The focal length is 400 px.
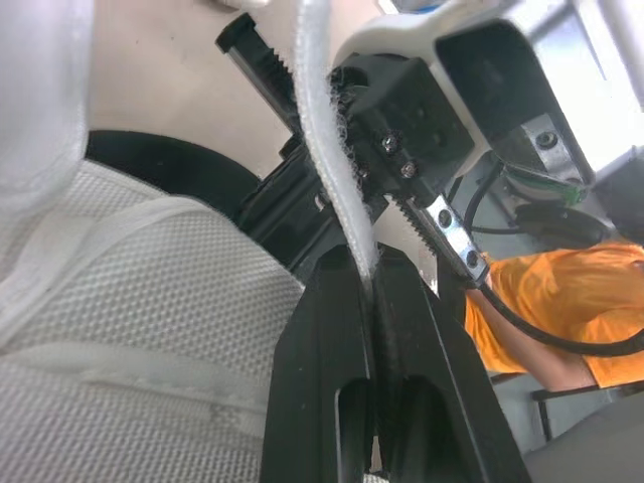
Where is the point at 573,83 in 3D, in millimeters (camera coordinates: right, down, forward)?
(47, -30, 74)

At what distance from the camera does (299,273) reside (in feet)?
0.357

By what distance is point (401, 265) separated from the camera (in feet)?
0.256

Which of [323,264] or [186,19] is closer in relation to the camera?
[323,264]

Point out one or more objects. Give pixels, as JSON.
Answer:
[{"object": "loose white strap", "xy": [332, 152]}]

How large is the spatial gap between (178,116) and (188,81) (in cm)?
2.3

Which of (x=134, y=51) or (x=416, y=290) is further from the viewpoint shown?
(x=134, y=51)

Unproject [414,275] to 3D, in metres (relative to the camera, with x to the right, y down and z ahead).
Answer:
(0.017, 0.007, 0.075)

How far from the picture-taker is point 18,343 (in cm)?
6.6

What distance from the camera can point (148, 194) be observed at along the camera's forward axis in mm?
94

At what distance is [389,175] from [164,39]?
0.134 meters

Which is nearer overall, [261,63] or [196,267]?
[196,267]

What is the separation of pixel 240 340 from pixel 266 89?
0.082 metres

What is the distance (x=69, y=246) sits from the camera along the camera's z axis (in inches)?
3.00

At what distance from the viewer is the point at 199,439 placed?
74 millimetres

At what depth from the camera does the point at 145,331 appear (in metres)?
0.076

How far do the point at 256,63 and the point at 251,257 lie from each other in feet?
0.217

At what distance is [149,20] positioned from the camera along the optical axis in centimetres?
17.3
